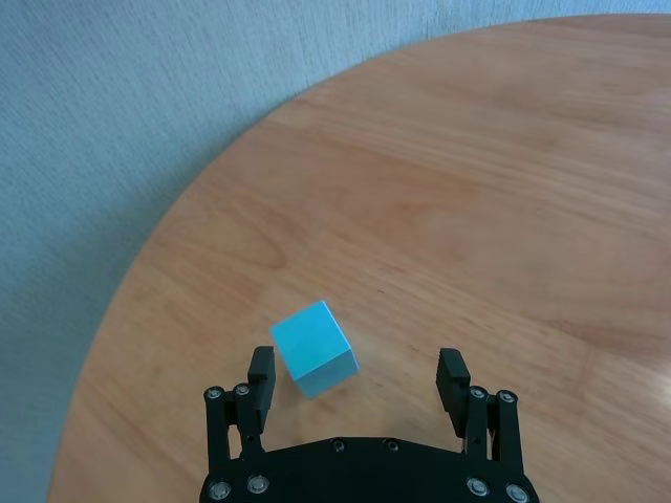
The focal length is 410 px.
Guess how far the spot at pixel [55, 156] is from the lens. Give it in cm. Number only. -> 29.8
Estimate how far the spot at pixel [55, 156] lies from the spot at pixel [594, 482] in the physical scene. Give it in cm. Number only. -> 37.4
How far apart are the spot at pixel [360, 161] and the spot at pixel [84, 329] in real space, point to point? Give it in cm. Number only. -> 34.0
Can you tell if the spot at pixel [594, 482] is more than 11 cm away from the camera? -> yes
